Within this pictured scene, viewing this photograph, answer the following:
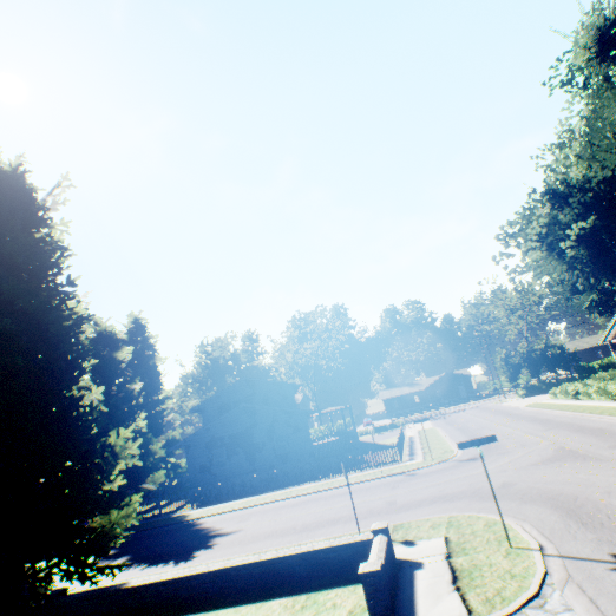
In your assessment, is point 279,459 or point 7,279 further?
point 279,459

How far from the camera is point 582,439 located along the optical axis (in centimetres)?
1762

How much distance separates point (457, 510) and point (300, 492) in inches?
479

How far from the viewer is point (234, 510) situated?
74.9 ft

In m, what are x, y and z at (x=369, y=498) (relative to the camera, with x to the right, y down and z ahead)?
(2.89, 8.71, 17.16)

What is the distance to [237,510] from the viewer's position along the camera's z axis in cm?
2276

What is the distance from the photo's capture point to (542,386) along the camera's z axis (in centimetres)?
5012

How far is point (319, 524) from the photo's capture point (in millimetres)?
15198

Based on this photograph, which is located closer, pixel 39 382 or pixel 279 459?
pixel 39 382

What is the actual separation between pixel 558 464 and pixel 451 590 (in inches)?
395

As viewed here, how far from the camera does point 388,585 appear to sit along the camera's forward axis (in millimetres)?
8119

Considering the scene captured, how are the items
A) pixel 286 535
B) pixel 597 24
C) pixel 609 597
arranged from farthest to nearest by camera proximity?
1. pixel 597 24
2. pixel 286 535
3. pixel 609 597

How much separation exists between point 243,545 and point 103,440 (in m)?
6.86

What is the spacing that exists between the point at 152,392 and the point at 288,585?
52.0 m

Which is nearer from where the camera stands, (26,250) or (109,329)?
(26,250)

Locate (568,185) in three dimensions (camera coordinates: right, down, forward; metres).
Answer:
(15.66, -7.30, 21.63)

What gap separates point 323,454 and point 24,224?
35663 mm

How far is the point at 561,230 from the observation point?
21144mm

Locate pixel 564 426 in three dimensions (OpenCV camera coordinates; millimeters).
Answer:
(15651, 7227, 22055)

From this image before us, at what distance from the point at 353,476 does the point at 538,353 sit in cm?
4123

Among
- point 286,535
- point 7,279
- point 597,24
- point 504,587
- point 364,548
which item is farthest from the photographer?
point 597,24

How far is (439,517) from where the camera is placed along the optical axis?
1194 centimetres

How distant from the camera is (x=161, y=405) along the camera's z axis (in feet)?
192
